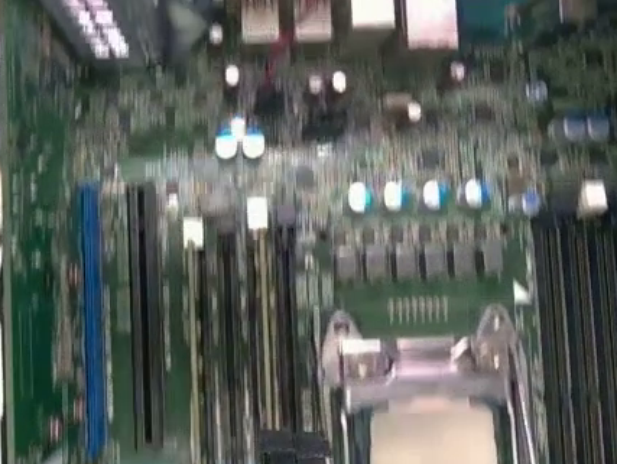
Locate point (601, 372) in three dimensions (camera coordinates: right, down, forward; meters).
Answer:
(0.104, 0.050, 0.212)

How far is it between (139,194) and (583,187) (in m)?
0.152

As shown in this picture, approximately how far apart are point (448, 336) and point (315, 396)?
0.051 meters

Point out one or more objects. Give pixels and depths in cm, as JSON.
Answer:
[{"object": "processor socket", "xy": [432, 438], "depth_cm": 19.8}]

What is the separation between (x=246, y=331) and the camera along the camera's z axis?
0.197 meters

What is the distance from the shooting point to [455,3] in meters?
0.188

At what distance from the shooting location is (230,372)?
0.196 meters

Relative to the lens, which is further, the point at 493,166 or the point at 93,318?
the point at 493,166

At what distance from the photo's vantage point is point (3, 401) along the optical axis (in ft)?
0.405

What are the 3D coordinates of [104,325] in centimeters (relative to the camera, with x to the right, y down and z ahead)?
(-7.1, 3.3, 19.3)

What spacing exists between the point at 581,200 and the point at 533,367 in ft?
0.201

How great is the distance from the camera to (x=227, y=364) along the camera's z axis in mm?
196

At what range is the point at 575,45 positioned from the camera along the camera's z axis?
0.224 meters

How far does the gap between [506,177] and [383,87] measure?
2.17 inches

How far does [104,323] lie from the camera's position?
0.193 meters

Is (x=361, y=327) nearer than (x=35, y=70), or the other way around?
(x=35, y=70)

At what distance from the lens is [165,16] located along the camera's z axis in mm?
191

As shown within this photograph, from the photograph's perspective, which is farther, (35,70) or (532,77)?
(532,77)
